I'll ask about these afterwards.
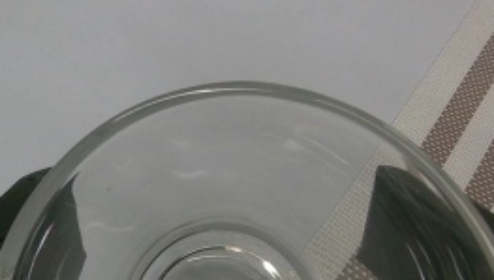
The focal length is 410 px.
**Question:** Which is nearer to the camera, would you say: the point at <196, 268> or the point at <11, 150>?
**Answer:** the point at <196, 268>

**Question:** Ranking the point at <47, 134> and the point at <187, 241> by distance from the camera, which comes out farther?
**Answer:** the point at <47, 134>

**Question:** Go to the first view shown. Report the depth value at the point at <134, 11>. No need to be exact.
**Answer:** 198mm

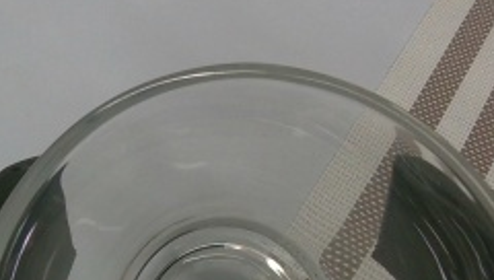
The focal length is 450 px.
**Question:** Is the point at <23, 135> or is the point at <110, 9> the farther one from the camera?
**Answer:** the point at <110, 9>

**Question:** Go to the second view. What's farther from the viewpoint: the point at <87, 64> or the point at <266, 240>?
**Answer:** the point at <87, 64>

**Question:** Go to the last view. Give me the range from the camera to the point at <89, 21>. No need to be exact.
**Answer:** 180mm

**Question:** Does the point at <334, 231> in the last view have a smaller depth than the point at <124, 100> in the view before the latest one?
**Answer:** yes

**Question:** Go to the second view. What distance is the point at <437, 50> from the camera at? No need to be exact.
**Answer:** 195mm

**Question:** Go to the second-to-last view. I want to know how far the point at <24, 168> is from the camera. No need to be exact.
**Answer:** 154mm

